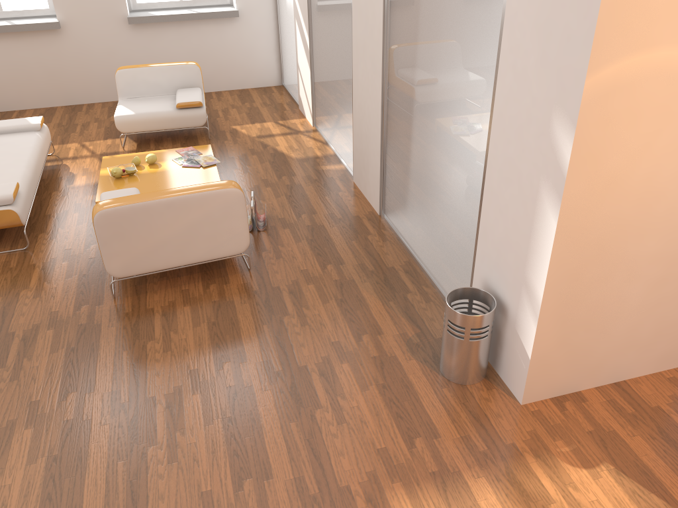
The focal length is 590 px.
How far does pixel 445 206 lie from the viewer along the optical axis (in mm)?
3471

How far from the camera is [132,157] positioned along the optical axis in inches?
215

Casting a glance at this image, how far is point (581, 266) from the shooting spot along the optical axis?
256cm

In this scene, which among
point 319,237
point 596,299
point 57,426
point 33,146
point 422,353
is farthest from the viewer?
point 33,146

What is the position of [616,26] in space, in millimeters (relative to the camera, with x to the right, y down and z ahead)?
(953, -783, 2020)

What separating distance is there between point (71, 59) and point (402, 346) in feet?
19.8

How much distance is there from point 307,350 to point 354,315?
16.3 inches

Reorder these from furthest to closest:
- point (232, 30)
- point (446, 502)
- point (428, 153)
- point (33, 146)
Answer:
1. point (232, 30)
2. point (33, 146)
3. point (428, 153)
4. point (446, 502)

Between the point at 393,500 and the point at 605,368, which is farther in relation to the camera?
the point at 605,368

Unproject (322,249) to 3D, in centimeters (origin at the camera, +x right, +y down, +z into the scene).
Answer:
(-12, -4, 426)

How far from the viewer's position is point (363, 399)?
297 centimetres

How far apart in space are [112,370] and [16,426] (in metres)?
0.52

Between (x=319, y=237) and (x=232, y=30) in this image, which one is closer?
(x=319, y=237)

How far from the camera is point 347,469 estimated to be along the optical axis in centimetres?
261

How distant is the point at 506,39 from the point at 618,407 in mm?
1846

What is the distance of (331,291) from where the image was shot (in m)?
3.80

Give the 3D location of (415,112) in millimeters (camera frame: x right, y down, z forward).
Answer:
(481, -889, 3692)

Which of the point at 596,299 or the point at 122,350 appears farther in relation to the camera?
the point at 122,350

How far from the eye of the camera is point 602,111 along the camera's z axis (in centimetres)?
218

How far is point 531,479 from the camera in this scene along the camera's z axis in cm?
255

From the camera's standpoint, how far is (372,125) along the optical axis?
14.8 feet

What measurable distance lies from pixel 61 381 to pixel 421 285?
2.19 m

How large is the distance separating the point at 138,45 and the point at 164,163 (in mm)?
2809
